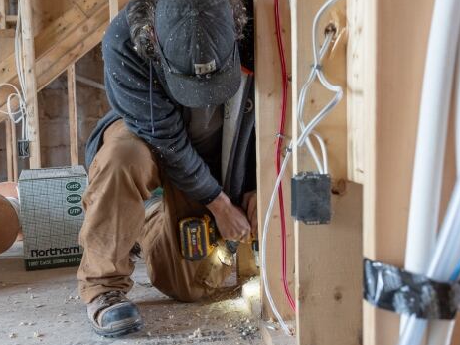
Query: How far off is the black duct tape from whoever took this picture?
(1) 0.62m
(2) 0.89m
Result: (2)
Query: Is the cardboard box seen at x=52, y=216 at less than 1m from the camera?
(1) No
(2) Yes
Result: (1)
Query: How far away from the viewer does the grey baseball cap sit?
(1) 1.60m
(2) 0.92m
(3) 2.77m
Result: (1)
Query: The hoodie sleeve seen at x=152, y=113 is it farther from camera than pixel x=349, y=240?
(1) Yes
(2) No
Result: (1)
